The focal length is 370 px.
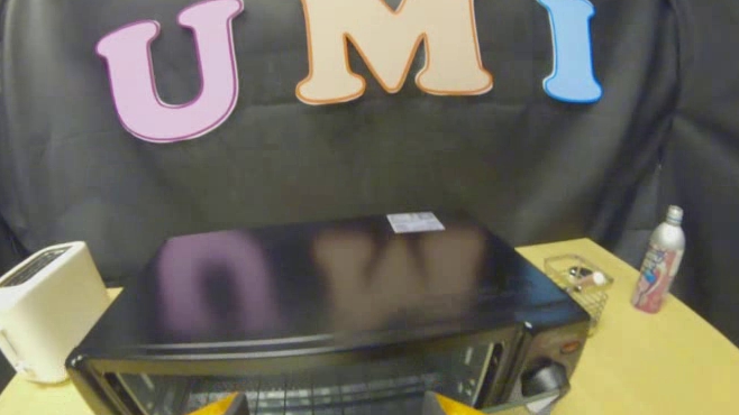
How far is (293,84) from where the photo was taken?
58.1cm

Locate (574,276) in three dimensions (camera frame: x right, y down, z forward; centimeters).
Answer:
(27.6, 9.4, 43.1)

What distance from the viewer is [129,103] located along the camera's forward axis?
1.783ft

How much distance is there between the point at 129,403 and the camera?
0.555ft

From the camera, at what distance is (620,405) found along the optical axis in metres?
0.285

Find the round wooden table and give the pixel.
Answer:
(683, 384)

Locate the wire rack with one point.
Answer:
(312,400)

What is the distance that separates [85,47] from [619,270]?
116.7 centimetres

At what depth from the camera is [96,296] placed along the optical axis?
43.1 cm

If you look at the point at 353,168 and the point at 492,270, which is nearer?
the point at 492,270

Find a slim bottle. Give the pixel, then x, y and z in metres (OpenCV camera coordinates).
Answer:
[658,260], at (0.473, 0.072, 0.456)

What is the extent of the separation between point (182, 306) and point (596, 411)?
0.421m

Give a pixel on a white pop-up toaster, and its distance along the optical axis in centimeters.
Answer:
[40,307], 30.6 centimeters

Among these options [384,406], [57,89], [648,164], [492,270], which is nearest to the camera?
[492,270]

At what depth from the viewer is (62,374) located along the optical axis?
0.315 meters

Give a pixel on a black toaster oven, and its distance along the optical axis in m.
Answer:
(335, 294), 0.222 m

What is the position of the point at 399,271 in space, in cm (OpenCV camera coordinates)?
(2.1, 5.1, 25.0)

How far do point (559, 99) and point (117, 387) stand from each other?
840 millimetres

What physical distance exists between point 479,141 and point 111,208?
0.720m

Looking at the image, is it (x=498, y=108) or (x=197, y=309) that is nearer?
(x=197, y=309)

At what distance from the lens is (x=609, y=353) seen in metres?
0.379

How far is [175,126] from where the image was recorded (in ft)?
1.879

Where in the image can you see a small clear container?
(582,278)
